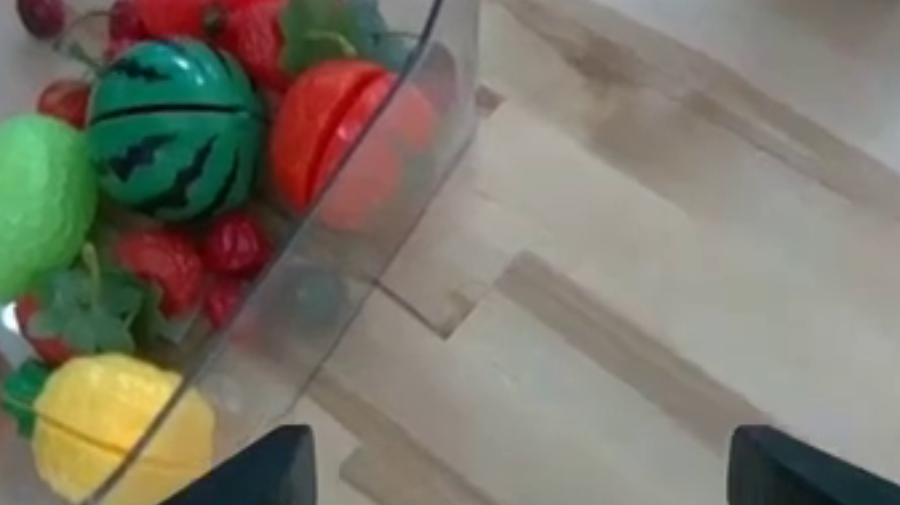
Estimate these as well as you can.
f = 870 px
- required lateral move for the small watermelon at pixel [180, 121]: left
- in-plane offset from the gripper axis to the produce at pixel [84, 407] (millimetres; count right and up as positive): (-122, -58)
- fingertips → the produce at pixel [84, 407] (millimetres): 189
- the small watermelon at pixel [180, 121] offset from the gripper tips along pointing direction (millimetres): 183
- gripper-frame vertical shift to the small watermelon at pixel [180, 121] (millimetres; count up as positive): 17
